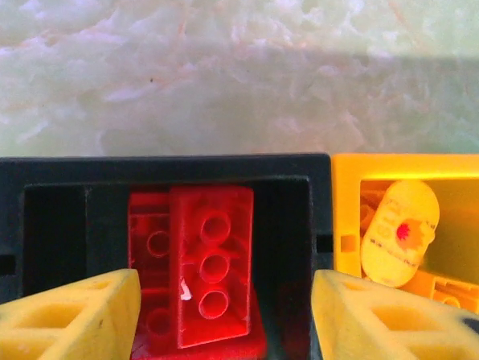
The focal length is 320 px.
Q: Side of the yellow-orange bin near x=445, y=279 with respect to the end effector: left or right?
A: right
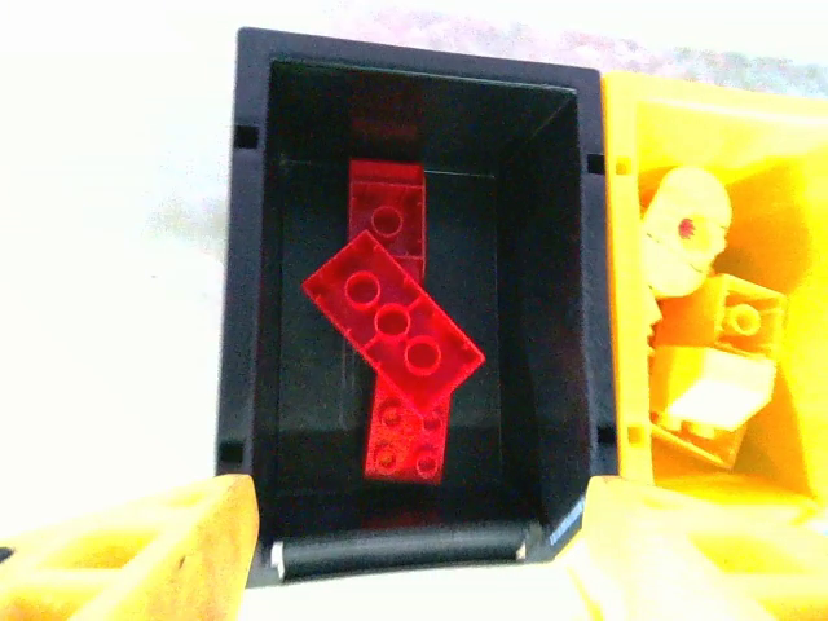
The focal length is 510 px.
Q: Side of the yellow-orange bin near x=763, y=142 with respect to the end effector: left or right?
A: right
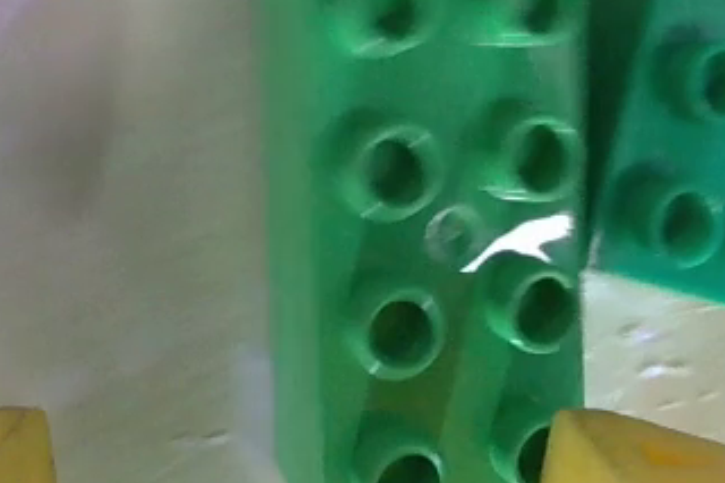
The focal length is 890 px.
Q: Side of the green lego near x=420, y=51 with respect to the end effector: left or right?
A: right
